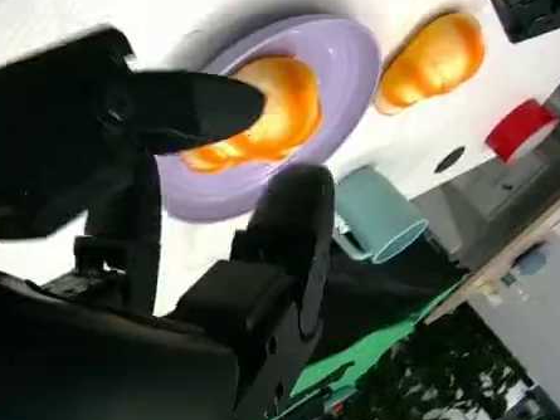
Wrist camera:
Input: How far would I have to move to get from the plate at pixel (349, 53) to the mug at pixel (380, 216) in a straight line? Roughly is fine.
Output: That's roughly 23 cm.
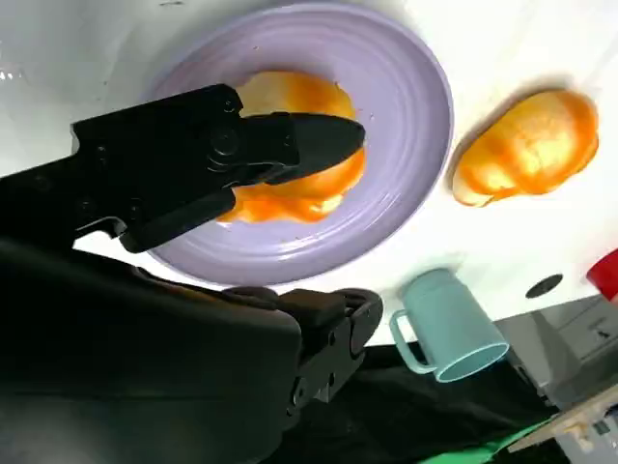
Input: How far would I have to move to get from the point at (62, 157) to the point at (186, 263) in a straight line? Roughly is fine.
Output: That's roughly 9 cm.
